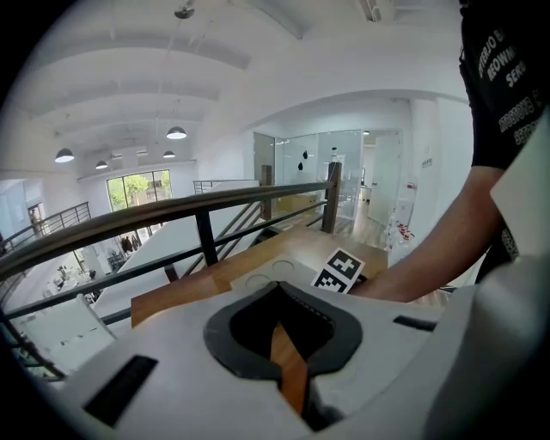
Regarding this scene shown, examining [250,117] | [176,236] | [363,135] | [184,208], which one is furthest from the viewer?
[363,135]

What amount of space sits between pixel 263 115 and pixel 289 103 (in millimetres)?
651

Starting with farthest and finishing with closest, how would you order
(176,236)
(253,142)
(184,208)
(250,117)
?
(253,142), (250,117), (176,236), (184,208)

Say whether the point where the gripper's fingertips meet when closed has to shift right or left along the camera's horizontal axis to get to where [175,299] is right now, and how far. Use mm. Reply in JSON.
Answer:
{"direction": "left", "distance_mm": 354}

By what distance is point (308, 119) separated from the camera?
307.7 centimetres

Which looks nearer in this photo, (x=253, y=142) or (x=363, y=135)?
(x=363, y=135)

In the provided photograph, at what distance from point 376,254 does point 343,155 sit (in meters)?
3.646

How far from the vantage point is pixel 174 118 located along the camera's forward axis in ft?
11.355

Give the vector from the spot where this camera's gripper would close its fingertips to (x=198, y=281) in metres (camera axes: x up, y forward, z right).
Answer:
(-0.186, 0.321, -0.309)

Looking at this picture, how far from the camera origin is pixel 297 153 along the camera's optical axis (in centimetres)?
425.0

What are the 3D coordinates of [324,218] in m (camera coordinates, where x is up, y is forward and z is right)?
(0.012, 1.795, 0.673)

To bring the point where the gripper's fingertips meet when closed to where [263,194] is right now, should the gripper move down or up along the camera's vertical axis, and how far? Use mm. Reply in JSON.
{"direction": "up", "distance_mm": 197}

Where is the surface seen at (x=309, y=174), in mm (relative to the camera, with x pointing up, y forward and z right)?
(1532, 4170, 1093)

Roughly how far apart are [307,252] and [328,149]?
393.9cm

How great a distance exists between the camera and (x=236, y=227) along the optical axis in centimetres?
240.8

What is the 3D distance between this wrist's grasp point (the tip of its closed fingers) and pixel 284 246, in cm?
58.4

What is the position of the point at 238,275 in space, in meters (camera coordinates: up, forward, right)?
(-0.220, 0.478, -0.152)

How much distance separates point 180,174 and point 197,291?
7.550m

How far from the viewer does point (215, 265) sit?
1.719 ft

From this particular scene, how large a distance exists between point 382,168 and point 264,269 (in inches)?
169.73

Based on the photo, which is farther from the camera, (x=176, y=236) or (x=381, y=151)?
(x=381, y=151)

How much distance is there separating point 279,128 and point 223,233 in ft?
12.272

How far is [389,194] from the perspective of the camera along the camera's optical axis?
2.867 m

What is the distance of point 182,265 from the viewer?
185.0 centimetres

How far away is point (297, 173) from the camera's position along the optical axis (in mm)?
4460

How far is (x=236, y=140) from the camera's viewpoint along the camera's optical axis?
131.25 inches
